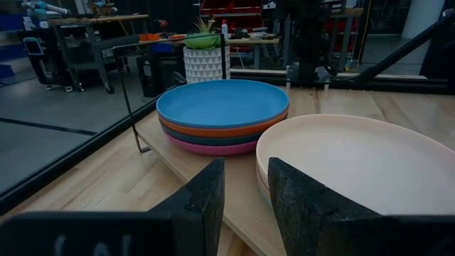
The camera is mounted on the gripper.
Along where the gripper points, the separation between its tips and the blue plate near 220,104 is 303 mm.
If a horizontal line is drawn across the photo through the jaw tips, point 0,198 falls below it.
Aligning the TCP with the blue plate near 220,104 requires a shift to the left.
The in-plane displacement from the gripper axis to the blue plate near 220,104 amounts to 26 mm to the left and 41 mm down.
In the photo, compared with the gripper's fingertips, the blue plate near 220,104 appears higher.
